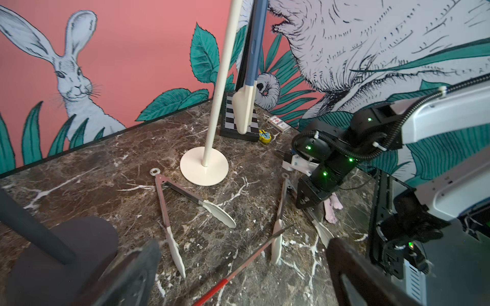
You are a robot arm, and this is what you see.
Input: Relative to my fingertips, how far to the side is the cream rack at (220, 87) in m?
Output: 0.041 m to the left
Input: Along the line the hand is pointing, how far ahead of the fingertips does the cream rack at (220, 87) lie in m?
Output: Around 0.304 m
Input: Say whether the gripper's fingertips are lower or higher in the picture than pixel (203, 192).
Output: Lower
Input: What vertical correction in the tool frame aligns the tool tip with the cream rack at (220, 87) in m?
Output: 0.034 m up
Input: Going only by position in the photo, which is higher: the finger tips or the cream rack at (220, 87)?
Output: The cream rack at (220, 87)
